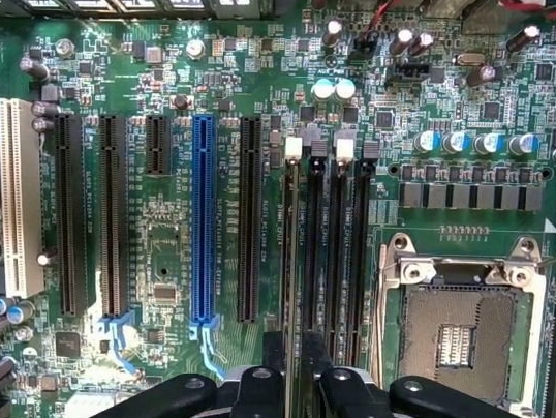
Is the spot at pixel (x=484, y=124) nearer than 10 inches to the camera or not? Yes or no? yes
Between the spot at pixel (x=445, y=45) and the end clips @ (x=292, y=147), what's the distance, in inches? 3 inches
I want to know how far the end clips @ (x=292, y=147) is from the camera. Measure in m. 0.17 metres
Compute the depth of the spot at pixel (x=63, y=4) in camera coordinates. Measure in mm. 169 millimetres
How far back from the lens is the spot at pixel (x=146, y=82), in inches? 7 inches
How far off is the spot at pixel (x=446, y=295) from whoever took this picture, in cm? 18 centimetres
